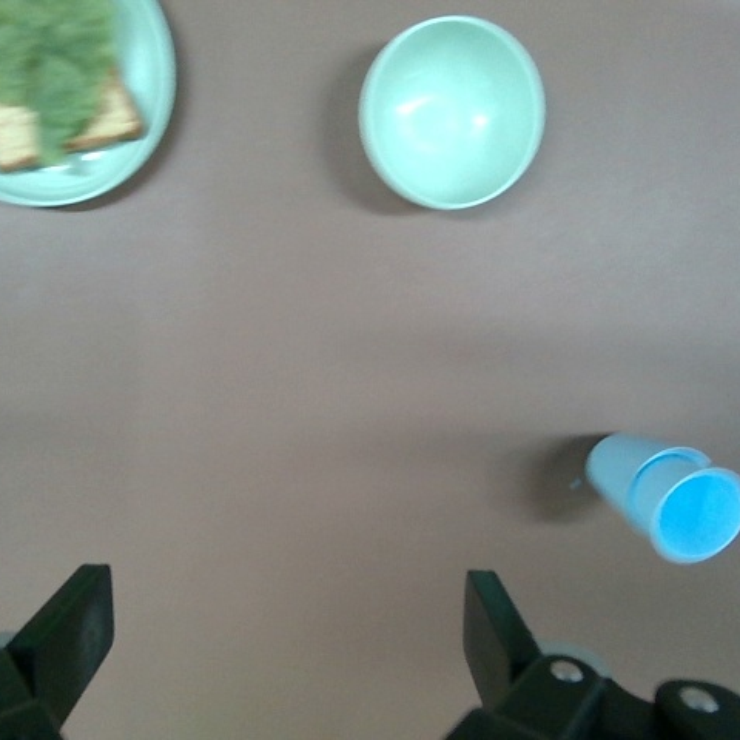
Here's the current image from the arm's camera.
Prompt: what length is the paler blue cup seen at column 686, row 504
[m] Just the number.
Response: 0.123

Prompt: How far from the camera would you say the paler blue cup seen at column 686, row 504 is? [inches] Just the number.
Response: 19.0

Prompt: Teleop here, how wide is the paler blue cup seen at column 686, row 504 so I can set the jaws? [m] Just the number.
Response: 0.079

